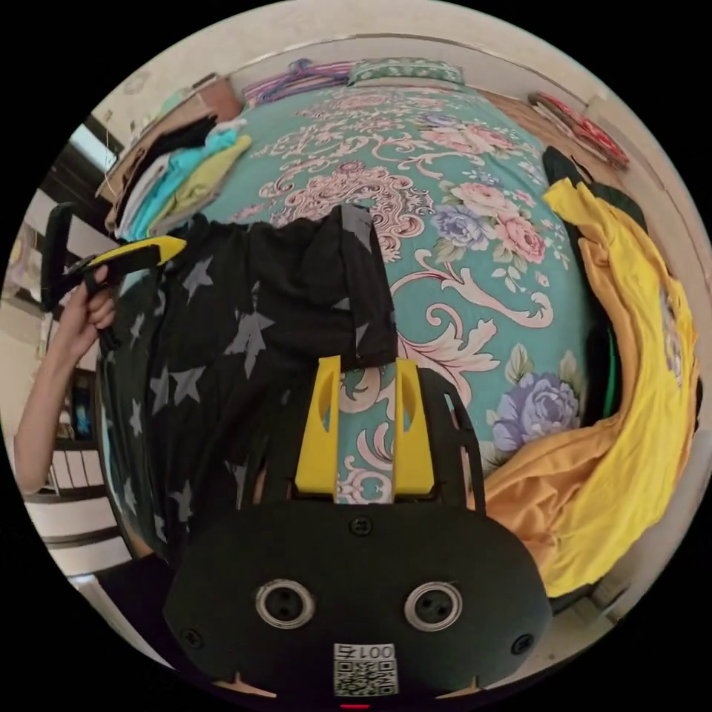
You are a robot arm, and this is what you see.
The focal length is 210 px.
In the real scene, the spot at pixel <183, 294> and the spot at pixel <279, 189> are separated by 0.268 metres, point to point.
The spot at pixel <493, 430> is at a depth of 0.194 metres.
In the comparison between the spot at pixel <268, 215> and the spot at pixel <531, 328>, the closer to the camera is the spot at pixel <531, 328>.
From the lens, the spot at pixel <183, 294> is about 0.273 metres away.
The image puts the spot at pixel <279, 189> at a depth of 0.308 metres.
